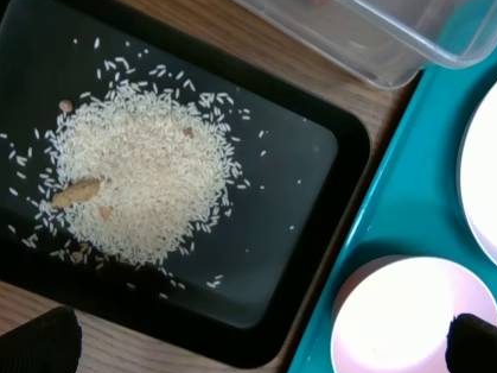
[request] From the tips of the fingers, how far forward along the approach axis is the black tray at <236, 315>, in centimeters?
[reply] roughly 15.3 centimeters
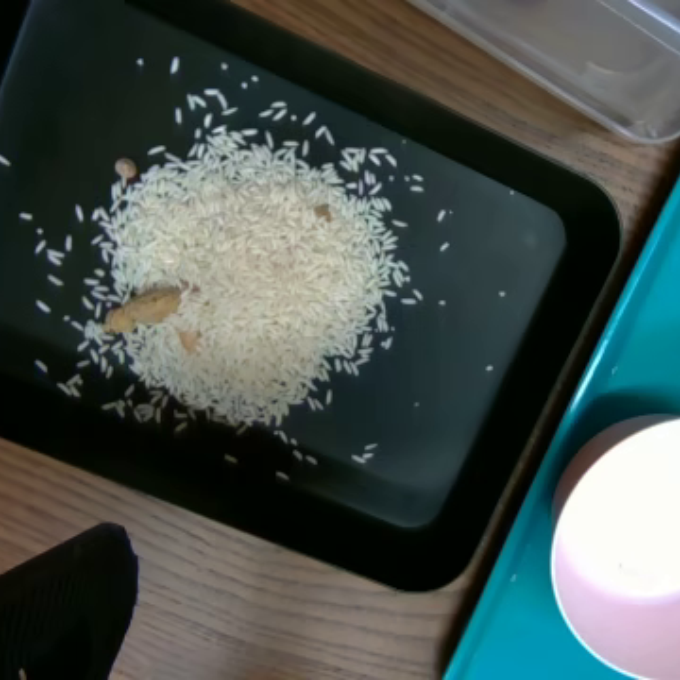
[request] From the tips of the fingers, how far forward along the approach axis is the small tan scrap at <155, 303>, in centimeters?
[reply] roughly 17.7 centimeters
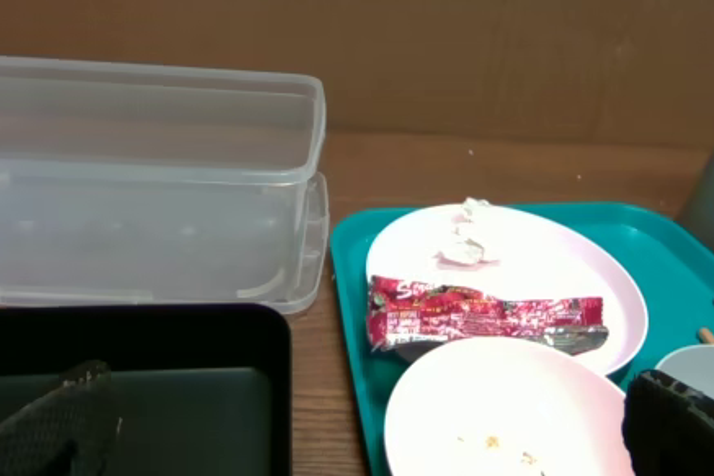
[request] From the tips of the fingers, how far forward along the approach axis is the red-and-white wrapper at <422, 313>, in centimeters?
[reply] roughly 16.5 centimeters
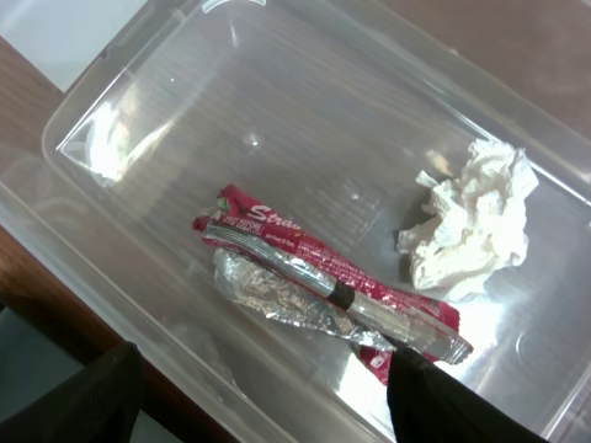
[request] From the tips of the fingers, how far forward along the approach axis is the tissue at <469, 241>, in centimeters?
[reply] roughly 8.2 centimeters
